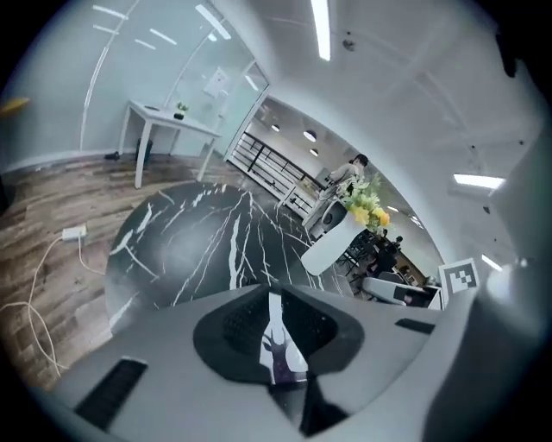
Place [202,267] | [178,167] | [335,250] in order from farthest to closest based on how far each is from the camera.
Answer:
[178,167]
[335,250]
[202,267]

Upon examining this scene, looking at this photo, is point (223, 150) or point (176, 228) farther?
point (223, 150)

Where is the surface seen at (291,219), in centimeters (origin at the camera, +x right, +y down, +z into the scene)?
(8.8, -0.6, 71.8)

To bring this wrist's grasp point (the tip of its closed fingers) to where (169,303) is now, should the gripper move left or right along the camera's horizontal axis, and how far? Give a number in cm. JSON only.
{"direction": "left", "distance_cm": 17.3}

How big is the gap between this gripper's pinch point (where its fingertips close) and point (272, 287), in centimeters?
21.9

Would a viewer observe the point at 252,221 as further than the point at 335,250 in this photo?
Yes

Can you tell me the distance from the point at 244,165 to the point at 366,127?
3435 mm

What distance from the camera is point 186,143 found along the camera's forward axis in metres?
2.070

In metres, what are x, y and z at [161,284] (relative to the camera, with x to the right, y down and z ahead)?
(-0.187, 0.105, 0.162)

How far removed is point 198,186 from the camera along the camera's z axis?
0.432 m

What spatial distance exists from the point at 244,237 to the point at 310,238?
41.9cm

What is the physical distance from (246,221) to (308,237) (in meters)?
0.366

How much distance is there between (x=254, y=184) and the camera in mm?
3330

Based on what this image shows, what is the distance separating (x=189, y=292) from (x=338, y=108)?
3.858 metres

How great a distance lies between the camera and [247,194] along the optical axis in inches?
24.92

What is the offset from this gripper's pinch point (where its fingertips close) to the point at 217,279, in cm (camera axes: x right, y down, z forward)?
(-12.3, 6.4, 12.6)

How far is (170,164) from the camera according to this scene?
1.679 metres

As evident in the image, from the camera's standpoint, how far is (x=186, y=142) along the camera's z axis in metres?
2.041

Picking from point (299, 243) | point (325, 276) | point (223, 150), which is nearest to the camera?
point (325, 276)

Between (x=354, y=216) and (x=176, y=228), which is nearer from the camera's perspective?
(x=176, y=228)

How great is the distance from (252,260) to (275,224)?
0.254m

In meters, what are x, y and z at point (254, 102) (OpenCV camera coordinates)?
(-0.519, -3.046, 2.646)

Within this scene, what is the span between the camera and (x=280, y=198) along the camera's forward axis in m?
3.446

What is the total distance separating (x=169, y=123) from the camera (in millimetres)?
864

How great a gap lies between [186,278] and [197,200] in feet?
0.847

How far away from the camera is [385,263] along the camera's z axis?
1.848 m

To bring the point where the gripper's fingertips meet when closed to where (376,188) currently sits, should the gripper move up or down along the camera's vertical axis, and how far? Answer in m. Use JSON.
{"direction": "up", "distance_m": 0.142}
